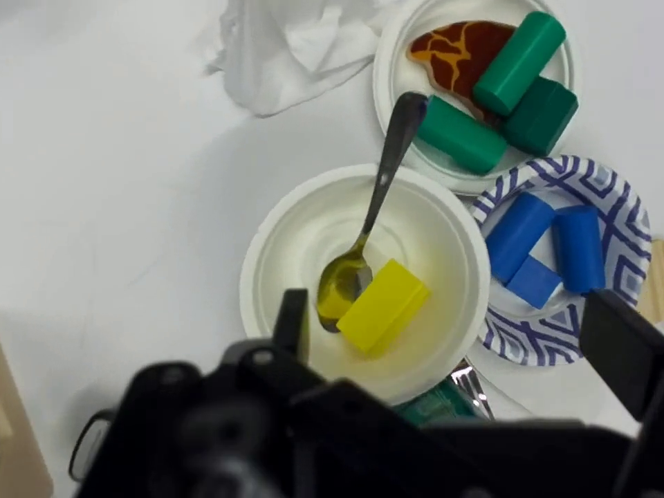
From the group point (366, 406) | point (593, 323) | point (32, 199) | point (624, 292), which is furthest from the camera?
point (624, 292)

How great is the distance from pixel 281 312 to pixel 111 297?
0.788ft

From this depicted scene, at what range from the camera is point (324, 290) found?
33.7cm

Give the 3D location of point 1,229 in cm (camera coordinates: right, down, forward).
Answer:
(-20.5, -1.2, 32.2)

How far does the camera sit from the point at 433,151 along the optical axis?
0.343 meters

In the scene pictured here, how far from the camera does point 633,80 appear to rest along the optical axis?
1.162 ft

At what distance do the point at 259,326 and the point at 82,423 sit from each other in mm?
158

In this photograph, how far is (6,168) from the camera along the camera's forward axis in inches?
12.46

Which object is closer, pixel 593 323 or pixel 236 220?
pixel 593 323

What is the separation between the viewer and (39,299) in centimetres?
33.3

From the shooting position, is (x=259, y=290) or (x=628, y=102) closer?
(x=259, y=290)

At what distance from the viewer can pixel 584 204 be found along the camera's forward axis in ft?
1.174

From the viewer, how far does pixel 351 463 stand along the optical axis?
0.269ft

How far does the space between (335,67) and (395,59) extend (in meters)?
0.039

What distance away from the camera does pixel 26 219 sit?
1.060 feet

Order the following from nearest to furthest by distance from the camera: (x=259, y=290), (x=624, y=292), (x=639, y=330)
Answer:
(x=639, y=330), (x=259, y=290), (x=624, y=292)

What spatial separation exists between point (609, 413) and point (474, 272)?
7.58 inches

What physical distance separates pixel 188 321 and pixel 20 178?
0.135 m

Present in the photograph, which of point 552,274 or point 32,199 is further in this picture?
point 552,274

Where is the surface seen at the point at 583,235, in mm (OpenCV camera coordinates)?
(176, -9, 350)

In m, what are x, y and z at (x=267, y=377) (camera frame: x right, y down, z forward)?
(-0.014, 0.027, 0.108)

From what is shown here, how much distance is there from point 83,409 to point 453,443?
1.089 feet

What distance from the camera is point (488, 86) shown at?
0.298 m
